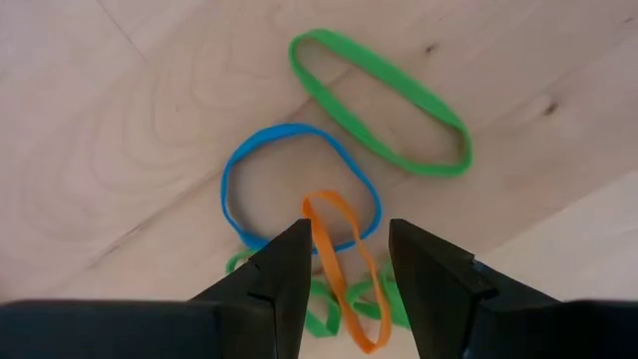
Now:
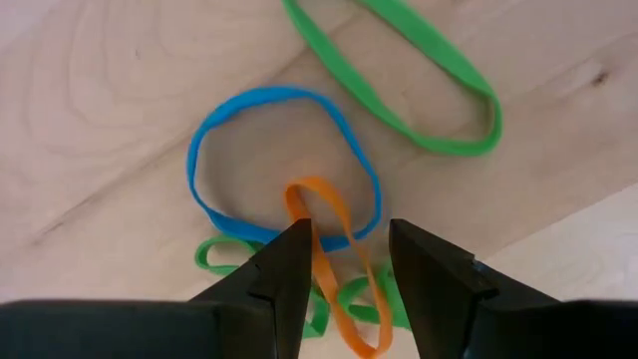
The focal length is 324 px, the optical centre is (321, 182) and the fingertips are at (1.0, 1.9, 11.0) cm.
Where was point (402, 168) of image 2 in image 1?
[394, 187]
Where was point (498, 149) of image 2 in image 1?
[472, 170]
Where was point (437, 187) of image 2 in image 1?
[425, 202]
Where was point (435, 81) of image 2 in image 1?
[415, 119]
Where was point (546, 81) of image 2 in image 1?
[506, 113]
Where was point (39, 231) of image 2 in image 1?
[98, 254]
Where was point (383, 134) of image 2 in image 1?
[376, 162]
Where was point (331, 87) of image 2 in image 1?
[332, 128]
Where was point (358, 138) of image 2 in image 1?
[356, 162]
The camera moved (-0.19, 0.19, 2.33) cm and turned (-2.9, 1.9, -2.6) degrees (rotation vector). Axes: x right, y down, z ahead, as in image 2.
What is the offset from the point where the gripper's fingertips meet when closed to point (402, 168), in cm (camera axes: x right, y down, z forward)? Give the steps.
In image 1: (394, 187)
Lens distortion: small
With the camera's turn undone = (394, 187) rotated by (2.9, -1.9, 2.6) degrees = (383, 174)
Parallax in x = 383 - 402 = -19 px
Pixels from centre = 383 - 321 = 62 px
Depth = (focal length · move right - pixels from centre · move ahead) / parallax = (324 · (-0.19) - 62 · 2.33) / (-19) = (-61.56 - 144.46) / (-19) = -206.02 / (-19) = 10.8 cm
Right of the camera = (x - centre x) · depth / focal length = (402 - 321) · 10.8 / 324 = 2.7 cm
Down from the camera = (y - centre y) · depth / focal length = (168 - 182) · 10.8 / 324 = -0.5 cm
From the fingertips = (right, down, depth) - fingertips = (2.7, -0.5, 10.8) - (1.0, 1.9, 11.0) = (1.7, -2.4, -0.2) cm
If I closed now, would that point be between the fingertips? no
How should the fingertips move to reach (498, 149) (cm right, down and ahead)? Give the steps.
In image 1: (472, 170)
Lens distortion: small
With the camera's turn undone = (472, 170) rotated by (2.9, -1.9, 2.6) degrees = (460, 160)
Parallax in x = 460 - 498 = -38 px
Pixels from centre = 460 - 321 = 139 px
Depth = (focal length · move right - pixels from centre · move ahead) / parallax = (324 · (-0.19) - 139 · 2.33) / (-38) = (-61.56 - 323.87) / (-38) = -385.43 / (-38) = 10.1 cm
Right of the camera = (x - centre x) · depth / focal length = (498 - 321) · 10.1 / 324 = 5.5 cm
Down from the camera = (y - centre y) · depth / focal length = (149 - 182) · 10.1 / 324 = -1.0 cm
From the fingertips = (right, down, depth) - fingertips = (5.5, -1.0, 10.1) - (1.0, 1.9, 11.0) = (4.5, -2.9, -0.9) cm
If I closed now, would that point be between the fingertips? no
